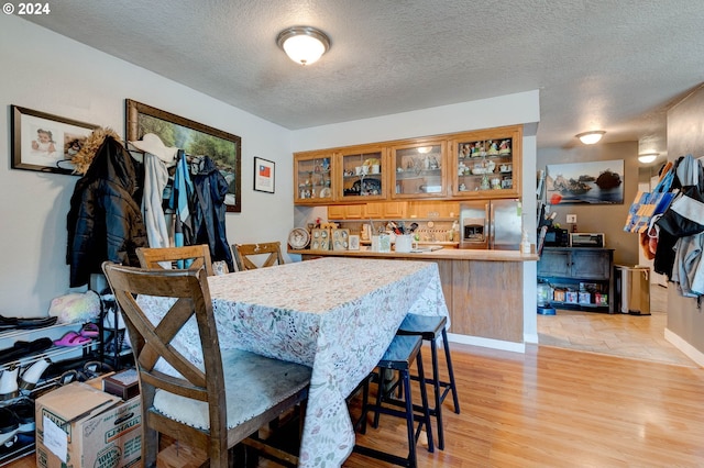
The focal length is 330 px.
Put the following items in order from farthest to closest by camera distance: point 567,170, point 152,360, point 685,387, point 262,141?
point 567,170 > point 262,141 > point 685,387 > point 152,360

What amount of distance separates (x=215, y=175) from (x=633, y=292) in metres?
5.37

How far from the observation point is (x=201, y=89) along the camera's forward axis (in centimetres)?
300

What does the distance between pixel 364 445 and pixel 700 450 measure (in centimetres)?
174

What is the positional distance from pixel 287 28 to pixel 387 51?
2.33 feet

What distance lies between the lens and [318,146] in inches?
163

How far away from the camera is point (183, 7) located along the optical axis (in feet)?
6.13

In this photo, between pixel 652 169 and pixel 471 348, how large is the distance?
18.7ft

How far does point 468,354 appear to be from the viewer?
2988 mm

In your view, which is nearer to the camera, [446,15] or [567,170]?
[446,15]

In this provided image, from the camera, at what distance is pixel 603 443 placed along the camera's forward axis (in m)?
1.75

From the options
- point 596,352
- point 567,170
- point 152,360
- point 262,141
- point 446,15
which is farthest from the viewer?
point 567,170

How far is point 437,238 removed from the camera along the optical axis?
15.1ft

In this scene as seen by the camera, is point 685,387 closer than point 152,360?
No

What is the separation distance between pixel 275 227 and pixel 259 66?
6.21 feet

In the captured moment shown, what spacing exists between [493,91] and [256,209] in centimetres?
268

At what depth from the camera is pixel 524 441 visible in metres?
1.77

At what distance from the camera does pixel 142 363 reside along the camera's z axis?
111cm

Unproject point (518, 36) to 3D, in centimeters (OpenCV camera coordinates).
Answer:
(109, -129, 214)

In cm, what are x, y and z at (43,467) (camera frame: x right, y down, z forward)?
(-145, 110, 155)

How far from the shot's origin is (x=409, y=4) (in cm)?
184

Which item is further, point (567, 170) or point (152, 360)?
point (567, 170)

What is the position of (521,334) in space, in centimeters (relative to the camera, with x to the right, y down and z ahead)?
(156, 93, 303)
